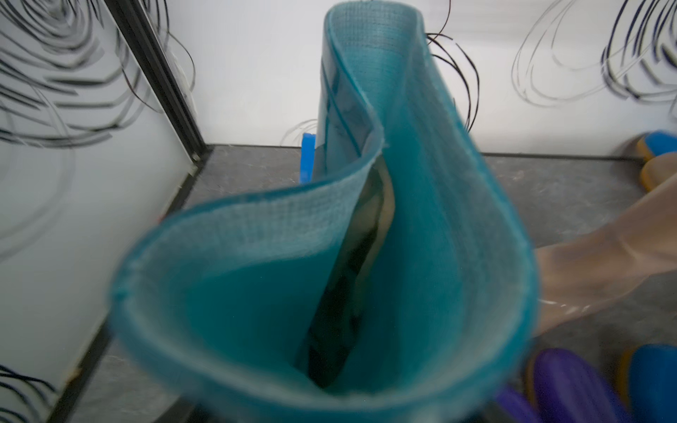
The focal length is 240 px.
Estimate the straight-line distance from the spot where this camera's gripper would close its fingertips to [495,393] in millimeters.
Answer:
218

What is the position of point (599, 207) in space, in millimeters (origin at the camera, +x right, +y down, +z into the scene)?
(457, -11, 409)

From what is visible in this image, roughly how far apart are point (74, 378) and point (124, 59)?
41.3 centimetres

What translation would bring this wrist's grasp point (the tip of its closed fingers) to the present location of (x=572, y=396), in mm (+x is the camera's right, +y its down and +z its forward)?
(213, 104, 118)

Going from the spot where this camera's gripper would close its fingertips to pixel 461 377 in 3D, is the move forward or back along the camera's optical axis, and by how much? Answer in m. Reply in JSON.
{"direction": "back", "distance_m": 0.043}

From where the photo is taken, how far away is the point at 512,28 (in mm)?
374

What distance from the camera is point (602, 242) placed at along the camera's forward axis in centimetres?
20.6

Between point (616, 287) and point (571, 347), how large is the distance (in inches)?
3.69

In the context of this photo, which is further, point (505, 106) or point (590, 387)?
point (505, 106)

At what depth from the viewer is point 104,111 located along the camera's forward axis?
331mm

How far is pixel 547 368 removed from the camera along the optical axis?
0.233 metres

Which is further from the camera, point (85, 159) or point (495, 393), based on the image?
point (85, 159)

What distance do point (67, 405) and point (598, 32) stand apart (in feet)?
2.788

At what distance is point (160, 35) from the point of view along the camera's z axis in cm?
39.9

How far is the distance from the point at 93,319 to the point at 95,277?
0.052 meters

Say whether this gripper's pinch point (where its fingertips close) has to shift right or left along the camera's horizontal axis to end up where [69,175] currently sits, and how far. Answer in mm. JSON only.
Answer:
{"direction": "left", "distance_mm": 328}

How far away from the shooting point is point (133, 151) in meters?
0.377

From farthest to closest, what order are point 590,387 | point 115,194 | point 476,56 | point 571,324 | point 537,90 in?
point 537,90 → point 476,56 → point 115,194 → point 571,324 → point 590,387

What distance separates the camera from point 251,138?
52.2cm

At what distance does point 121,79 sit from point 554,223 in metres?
0.711

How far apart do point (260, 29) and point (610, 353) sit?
63.2 centimetres

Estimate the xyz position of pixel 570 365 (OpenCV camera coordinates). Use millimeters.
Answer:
(229, 138, 230)

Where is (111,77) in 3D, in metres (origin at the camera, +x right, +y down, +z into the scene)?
(-0.323, -0.184, 0.339)

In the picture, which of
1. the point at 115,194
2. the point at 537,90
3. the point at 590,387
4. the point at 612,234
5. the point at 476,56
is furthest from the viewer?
the point at 537,90

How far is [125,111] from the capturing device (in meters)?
0.362

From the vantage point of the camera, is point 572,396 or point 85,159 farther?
point 85,159

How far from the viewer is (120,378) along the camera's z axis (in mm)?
251
